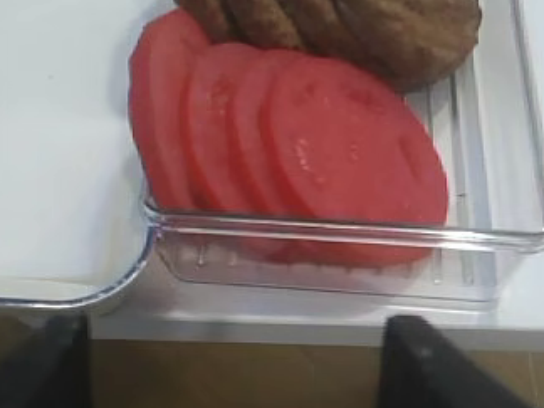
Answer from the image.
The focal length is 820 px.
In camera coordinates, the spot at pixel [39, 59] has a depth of 36 centimeters.
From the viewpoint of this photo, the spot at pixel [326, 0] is 31 centimeters away.
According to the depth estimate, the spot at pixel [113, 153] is 33 centimeters from the camera.
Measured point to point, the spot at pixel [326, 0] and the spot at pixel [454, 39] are 6 centimeters apart.
